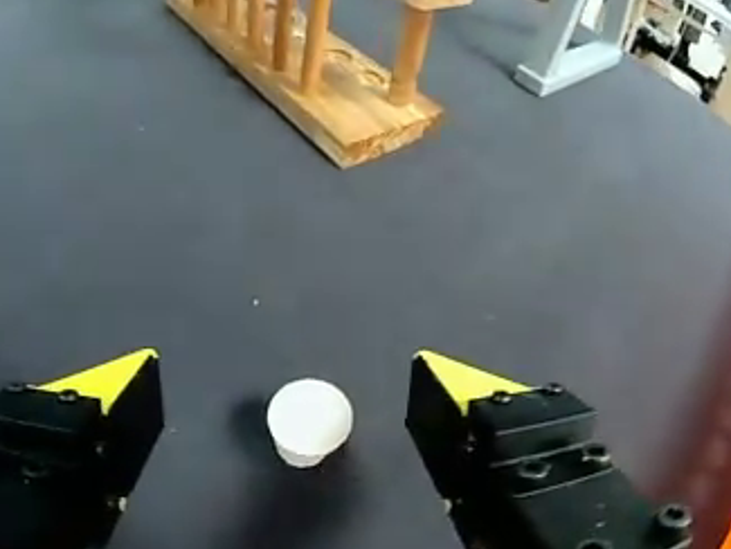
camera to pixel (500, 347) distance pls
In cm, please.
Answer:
About 17.3 cm
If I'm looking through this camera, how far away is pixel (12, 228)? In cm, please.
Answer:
About 16.3 cm
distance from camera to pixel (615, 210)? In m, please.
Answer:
About 0.236 m
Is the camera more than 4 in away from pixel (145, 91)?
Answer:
Yes
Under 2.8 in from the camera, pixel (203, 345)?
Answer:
No
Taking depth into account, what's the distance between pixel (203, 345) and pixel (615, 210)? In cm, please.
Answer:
About 21.7 cm
